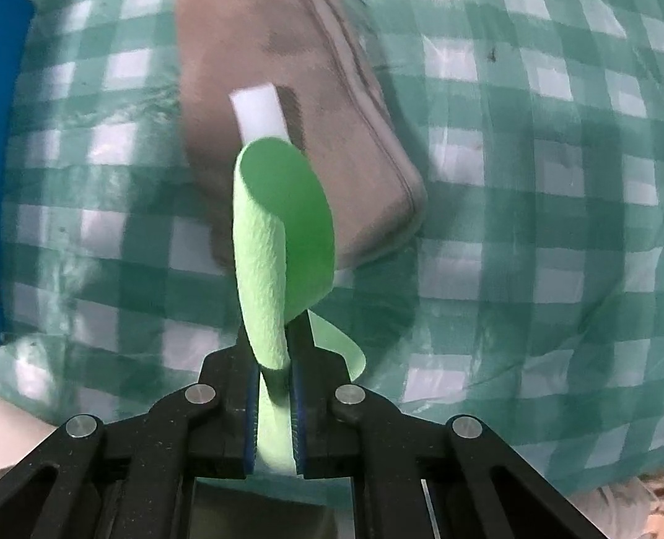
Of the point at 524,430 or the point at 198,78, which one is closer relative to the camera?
the point at 198,78

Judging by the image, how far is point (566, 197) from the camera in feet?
0.616

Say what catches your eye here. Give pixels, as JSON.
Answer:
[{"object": "lime-green cloth", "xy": [281, 220]}]

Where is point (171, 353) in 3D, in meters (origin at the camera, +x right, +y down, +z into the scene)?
(-0.092, 0.051, 0.206)

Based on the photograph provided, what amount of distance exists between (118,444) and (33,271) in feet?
0.734

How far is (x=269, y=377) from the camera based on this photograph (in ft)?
0.321

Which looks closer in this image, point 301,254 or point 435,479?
point 435,479

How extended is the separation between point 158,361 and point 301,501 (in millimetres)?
124

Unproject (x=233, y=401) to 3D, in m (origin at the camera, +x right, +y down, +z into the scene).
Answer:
(-0.020, 0.029, 0.077)

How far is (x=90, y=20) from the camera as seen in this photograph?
198mm

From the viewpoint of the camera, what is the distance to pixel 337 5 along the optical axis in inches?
6.17

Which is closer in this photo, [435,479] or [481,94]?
[435,479]

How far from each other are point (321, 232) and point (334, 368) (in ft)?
0.123

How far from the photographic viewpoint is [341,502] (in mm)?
203

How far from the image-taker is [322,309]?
0.199 meters

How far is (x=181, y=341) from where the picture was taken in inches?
8.08

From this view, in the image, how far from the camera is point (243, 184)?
0.086 m

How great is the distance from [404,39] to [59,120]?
23.8cm
